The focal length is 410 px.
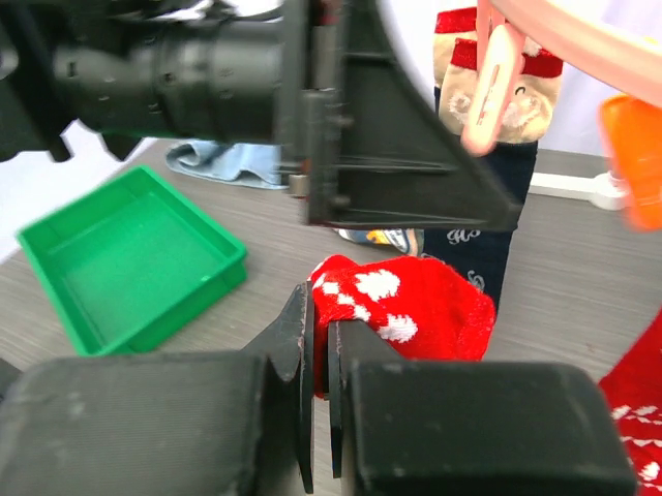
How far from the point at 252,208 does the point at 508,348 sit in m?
0.473

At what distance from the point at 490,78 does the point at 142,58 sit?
0.158 meters

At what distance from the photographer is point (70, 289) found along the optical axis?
0.646 m

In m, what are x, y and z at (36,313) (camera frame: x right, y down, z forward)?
(-0.466, 0.104, 0.630)

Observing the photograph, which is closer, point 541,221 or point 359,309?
point 359,309

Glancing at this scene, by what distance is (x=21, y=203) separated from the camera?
80.5 cm

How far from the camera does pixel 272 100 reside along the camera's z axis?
0.571 feet

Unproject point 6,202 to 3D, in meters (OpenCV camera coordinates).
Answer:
(-0.637, -0.090, 0.783)

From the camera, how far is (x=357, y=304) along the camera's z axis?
109 mm

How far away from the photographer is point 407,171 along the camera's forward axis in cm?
15.8

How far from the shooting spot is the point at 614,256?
547mm

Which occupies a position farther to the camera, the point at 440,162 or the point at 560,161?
the point at 560,161

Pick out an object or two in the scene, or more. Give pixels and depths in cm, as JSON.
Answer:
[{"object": "sock", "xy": [414, 311], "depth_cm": 11.4}]

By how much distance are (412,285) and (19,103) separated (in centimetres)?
18.0

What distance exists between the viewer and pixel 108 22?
16.6 centimetres

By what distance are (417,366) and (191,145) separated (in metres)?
0.830

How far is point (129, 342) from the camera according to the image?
502 mm
